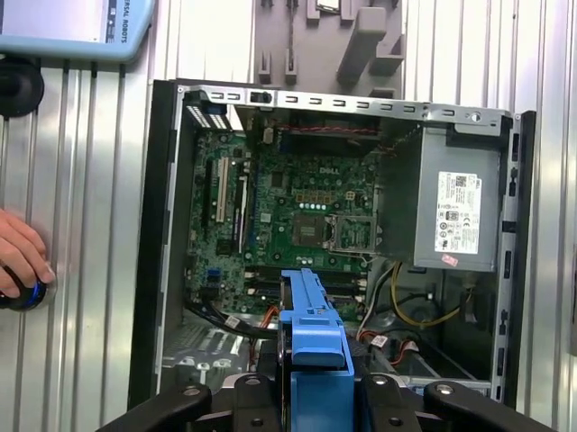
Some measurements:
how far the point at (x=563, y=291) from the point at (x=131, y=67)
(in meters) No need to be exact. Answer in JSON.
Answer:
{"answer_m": 0.70}
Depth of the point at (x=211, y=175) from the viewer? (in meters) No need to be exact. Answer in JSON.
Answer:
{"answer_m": 0.48}
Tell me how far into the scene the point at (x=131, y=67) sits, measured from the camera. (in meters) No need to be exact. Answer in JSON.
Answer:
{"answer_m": 0.50}
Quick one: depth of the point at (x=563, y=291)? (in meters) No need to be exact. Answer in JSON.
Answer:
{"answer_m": 0.51}
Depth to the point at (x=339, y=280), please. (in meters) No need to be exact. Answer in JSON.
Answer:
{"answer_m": 0.48}
